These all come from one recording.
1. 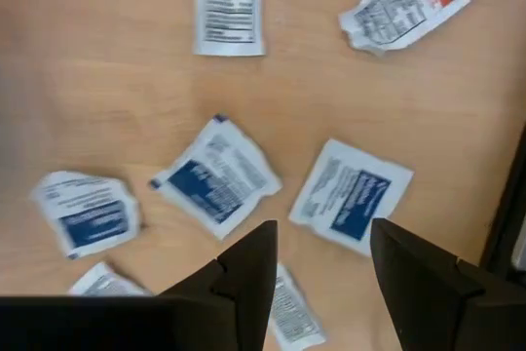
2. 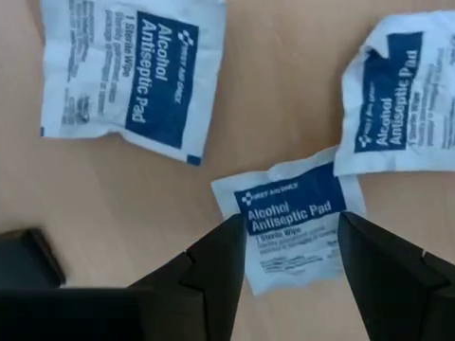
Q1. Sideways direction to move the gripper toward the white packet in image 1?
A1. right

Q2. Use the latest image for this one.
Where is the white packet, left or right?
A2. left

